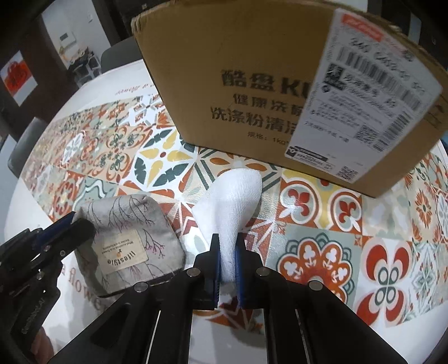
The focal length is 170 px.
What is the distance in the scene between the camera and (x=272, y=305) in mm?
56

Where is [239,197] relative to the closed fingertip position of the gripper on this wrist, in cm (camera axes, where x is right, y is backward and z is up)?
(0.9, 0.0, 3.3)

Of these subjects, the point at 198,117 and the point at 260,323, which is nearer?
the point at 260,323

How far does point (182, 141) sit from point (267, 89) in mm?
131

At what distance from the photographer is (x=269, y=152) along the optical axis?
146mm

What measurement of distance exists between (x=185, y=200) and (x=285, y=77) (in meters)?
0.13

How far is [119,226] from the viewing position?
0.389 feet

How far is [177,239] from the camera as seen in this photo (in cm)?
13.7

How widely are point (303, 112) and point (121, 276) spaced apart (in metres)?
0.18

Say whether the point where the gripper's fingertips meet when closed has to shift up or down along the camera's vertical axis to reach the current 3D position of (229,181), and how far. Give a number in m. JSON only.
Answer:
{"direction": "up", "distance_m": 0.046}

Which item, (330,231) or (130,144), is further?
(130,144)

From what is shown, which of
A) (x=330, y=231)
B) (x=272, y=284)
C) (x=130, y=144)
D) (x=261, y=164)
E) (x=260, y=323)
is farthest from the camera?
(x=130, y=144)

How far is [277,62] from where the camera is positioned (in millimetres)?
70

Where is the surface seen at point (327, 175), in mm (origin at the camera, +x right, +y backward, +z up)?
(92, -138, 16)

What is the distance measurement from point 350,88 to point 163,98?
5.50 inches

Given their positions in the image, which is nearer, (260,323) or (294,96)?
(294,96)

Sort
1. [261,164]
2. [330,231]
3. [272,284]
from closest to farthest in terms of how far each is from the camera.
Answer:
[272,284], [330,231], [261,164]

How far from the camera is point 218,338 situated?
0.10 metres

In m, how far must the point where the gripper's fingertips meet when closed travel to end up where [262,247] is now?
0.03

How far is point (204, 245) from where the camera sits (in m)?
0.14

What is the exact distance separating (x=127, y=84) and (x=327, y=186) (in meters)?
0.48

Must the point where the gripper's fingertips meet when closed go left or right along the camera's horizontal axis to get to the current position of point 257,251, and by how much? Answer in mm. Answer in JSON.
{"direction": "right", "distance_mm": 24}

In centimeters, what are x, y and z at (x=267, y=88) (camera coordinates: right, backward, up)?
(2.5, -8.8, 6.3)

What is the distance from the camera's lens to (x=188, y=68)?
92 millimetres

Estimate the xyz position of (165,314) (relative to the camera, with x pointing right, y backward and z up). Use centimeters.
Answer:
(-2.3, -5.0, -4.6)

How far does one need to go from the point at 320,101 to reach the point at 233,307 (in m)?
0.16

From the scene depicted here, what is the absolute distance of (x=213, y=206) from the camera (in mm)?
133
